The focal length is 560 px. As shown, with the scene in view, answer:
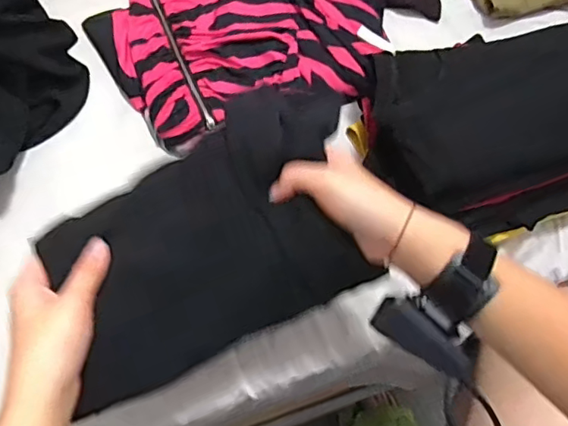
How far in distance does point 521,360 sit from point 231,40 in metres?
0.437

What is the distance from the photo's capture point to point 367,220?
1.356ft

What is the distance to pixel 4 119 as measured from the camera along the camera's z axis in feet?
1.807

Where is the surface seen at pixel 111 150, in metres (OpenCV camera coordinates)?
(-0.195, -0.073, 0.617)

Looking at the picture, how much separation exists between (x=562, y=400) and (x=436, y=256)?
122 mm

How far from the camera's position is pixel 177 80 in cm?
61.2

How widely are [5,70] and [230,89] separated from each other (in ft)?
0.775

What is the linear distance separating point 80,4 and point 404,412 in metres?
0.805

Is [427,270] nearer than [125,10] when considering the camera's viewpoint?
Yes

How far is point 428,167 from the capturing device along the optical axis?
0.498m

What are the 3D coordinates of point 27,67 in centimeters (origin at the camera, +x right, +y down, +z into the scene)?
(-27.0, -15.5, 56.1)

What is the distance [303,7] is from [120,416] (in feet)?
1.599

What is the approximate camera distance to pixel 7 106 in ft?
1.822

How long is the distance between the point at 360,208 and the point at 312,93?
0.244 meters

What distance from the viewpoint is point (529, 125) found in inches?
22.21

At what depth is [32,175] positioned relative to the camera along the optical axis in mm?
597

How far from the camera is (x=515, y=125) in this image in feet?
1.845

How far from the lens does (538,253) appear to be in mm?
626

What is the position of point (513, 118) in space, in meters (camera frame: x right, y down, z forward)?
(0.231, -0.098, 0.562)
